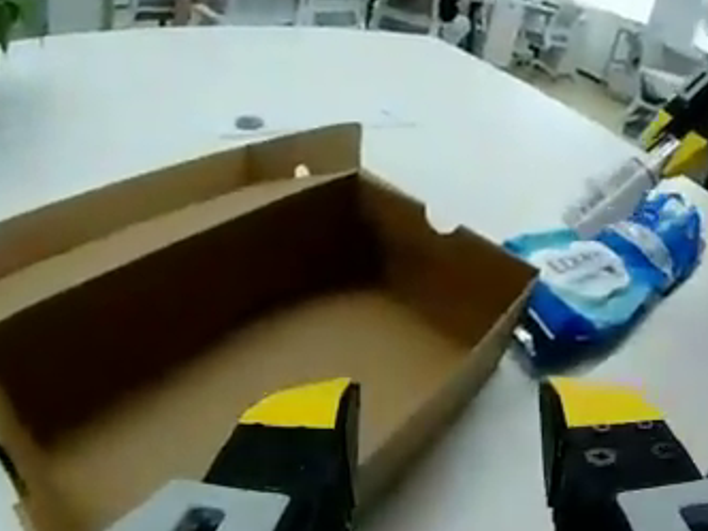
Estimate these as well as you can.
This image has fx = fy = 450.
<question>What depth would a depth sensor at the camera report for the surface at column 425, row 378?</question>
<answer>From where the picture was taken, the surface at column 425, row 378 is about 29.4 cm away.</answer>
<question>Compared with the open brown shoe box at column 214, row 318, is the white table at column 97, row 126 closer to the camera? Reply YES or NO.</question>
<answer>NO</answer>
<question>Compute the depth of the surface at column 141, row 380 in camera coordinates.</question>
<answer>From where the picture was taken, the surface at column 141, row 380 is about 26.1 cm away.</answer>
<question>From where this photo was taken, how far away is the surface at column 242, row 393?</question>
<answer>The camera depth at the surface at column 242, row 393 is 26.9 cm.</answer>
